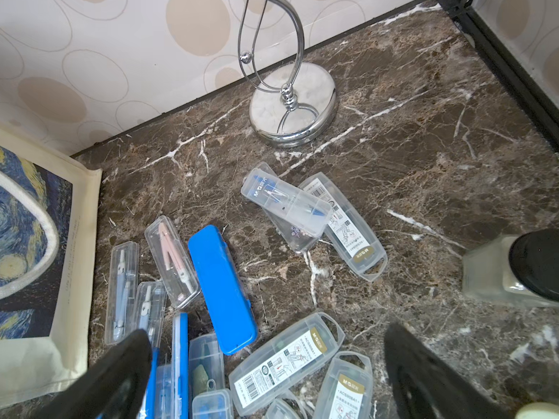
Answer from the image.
Input: Where is the jar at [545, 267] relative to the canvas bag at [5, 351] in the image, left or right?
Output: Right.
Input: The canvas bag at [5, 351] stays where it is. Does the translucent labelled case at [170, 255] need to move up or down in the image to get there?
Output: Down.
Input: As seen in the frame, on which horizontal side of the translucent labelled case at [170, 255] are the fingertips?
Output: Right.
Input: With the canvas bag at [5, 351] as the fixed target, is the jar moved down or up in the image?
Output: Down.
